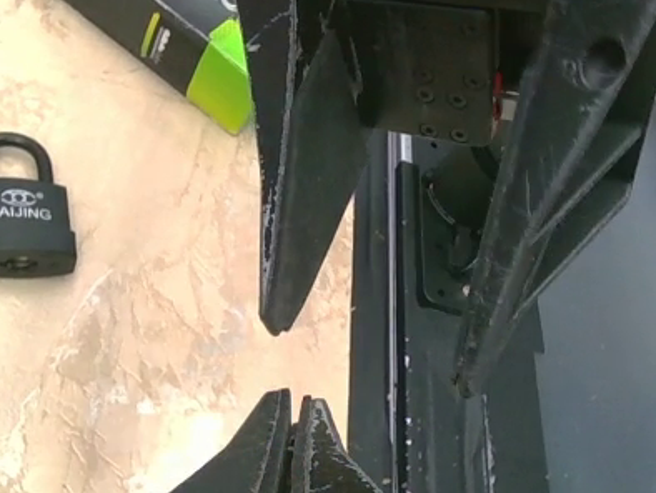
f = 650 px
Looking at the surface at (640, 388) and the surface at (571, 85), what sits nearer the lens is the surface at (571, 85).
Between the surface at (442, 79) and the surface at (205, 455), the lens is nearest to the surface at (442, 79).
The depth of the surface at (560, 134) is 0.134 metres.
Looking through the camera, the surface at (603, 453) is about 0.472 metres away.
In this image, the depth of the surface at (556, 442) is roughly 0.456 metres.
The distance separating the surface at (556, 442) and the surface at (205, 455) is roughly 0.258 metres.
